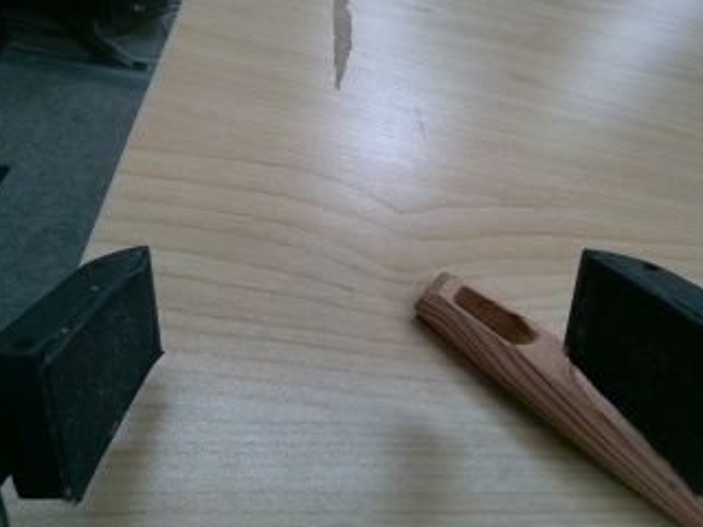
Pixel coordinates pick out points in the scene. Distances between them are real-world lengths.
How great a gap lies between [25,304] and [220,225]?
0.849 meters

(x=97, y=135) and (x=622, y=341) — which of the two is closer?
(x=622, y=341)

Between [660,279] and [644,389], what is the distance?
0.058 feet

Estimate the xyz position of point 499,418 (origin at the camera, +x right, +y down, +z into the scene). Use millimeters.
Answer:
(38, 40, 126)

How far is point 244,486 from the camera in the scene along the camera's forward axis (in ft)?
0.328

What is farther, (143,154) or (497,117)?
(497,117)

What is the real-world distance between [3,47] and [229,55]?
1389 millimetres

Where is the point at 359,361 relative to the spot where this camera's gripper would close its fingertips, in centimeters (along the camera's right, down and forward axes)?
(0.1, 1.8, 1.1)

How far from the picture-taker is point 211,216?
141 mm

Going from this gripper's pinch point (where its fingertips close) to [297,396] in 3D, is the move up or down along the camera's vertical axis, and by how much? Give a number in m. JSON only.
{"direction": "down", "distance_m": 0.025}

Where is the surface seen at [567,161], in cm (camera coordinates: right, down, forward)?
(9.1, -4.3, 20.9)

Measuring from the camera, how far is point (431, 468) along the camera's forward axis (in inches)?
4.45

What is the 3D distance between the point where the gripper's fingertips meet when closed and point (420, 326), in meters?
0.031

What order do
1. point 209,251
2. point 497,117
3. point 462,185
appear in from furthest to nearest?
point 497,117 → point 462,185 → point 209,251

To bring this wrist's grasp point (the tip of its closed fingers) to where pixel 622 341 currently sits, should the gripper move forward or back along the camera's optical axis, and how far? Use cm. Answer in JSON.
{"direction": "back", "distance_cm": 3.1}

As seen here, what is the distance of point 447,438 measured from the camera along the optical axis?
0.390ft

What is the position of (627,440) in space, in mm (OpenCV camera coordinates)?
(64, 41, 116)

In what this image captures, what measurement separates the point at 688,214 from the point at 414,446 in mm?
169

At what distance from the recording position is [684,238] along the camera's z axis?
7.76 inches

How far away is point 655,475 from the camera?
0.378 feet

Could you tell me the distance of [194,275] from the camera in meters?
0.127

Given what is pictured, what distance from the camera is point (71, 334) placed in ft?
0.199

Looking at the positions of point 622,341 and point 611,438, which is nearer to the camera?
point 622,341

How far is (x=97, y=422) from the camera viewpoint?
0.068m

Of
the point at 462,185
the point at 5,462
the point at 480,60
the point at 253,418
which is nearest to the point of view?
the point at 5,462

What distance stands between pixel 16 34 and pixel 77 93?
0.307 meters

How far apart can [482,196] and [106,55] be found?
137.2 cm
